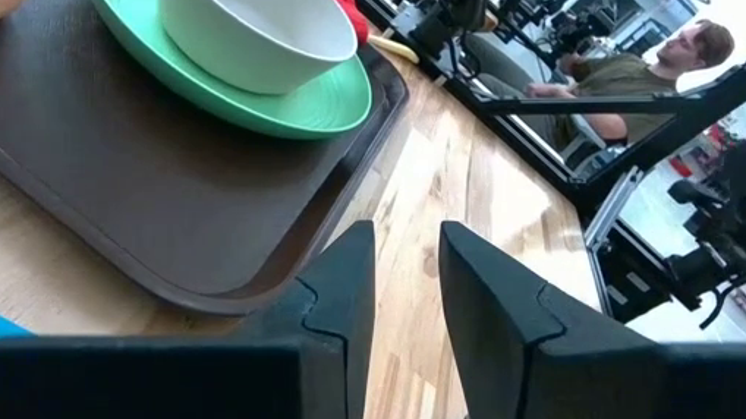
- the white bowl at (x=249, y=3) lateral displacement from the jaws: left 4.9 inches
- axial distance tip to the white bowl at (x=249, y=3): 14.5 inches
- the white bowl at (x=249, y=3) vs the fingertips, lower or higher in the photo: higher
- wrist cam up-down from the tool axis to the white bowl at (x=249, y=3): up 1.8 inches
